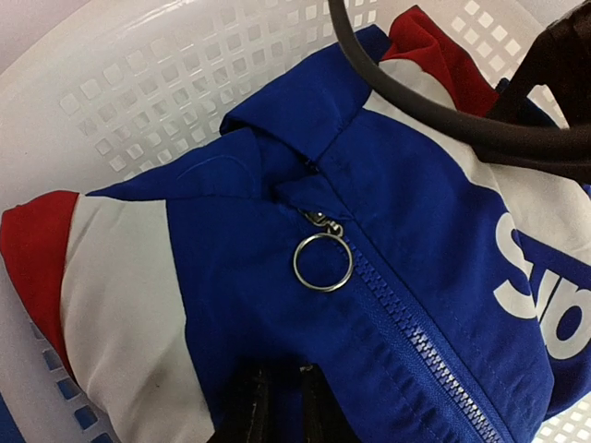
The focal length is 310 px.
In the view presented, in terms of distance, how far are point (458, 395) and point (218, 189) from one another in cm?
13.0

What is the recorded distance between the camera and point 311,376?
0.082m

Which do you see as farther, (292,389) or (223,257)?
(223,257)

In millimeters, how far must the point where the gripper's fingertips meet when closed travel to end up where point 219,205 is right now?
71

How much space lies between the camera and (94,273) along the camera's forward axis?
0.345ft

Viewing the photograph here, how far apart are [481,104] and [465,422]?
0.521 ft

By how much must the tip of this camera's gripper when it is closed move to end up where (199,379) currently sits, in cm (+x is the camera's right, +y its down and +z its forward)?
(-3.0, 0.5, 0.5)

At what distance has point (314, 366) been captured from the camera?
0.087m

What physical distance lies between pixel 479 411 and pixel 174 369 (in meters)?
0.119

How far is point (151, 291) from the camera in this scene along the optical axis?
0.356 feet

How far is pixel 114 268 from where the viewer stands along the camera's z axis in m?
0.108

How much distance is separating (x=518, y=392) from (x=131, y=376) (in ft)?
0.511

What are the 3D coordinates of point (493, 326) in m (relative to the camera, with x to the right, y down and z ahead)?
(0.090, 0.048, 0.111)

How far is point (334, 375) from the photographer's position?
100mm

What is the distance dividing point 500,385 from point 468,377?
1.8cm

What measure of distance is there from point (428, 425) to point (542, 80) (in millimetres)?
138

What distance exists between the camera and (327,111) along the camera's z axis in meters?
0.141

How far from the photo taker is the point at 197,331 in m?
0.107

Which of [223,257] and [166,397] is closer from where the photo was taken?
[166,397]

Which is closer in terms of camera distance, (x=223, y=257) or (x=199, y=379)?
(x=199, y=379)

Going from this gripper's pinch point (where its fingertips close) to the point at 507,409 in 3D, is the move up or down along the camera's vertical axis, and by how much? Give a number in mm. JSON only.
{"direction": "down", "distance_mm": 29}

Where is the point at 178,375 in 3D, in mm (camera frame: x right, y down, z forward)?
(-38, 56, 97)

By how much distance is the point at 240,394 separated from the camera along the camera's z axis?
2.87 inches

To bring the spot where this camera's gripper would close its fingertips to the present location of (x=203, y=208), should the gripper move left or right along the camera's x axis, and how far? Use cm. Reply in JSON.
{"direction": "left", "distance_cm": 3.3}

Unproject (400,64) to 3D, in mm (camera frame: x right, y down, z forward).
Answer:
(60, -80, 144)
